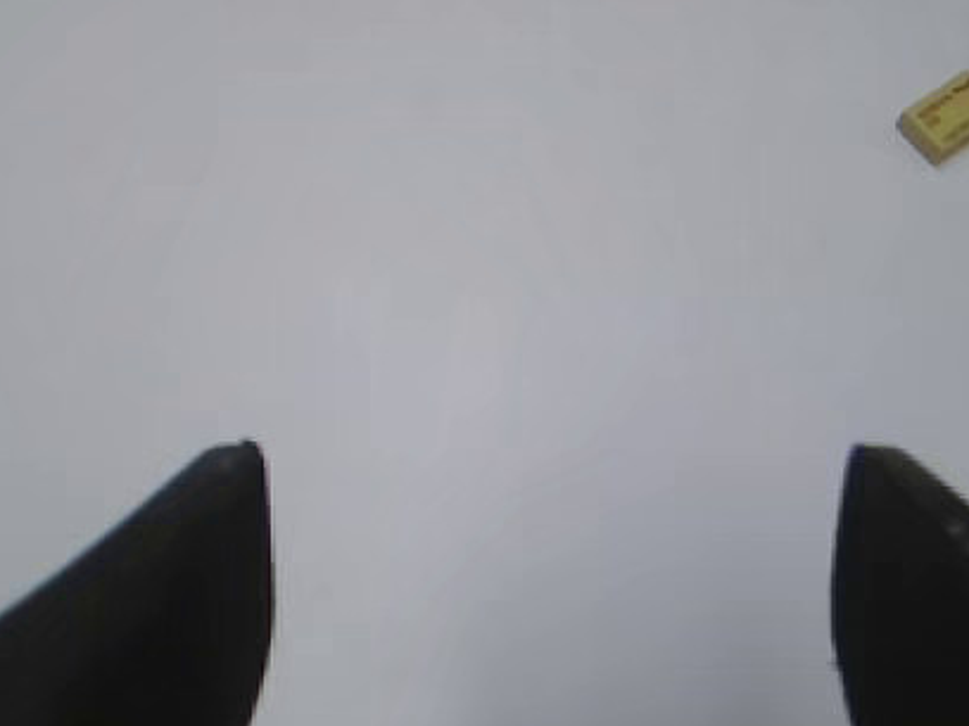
How far does the hand have to reach forward to get level with the eraser at column 958, row 110?
[A] 0.101 m [B] 0.307 m [C] 0.212 m [D] 0.146 m
=> [B] 0.307 m
Is the eraser at column 958, row 110 to your left, gripper-wise?
[A] No [B] Yes
=> [A] No
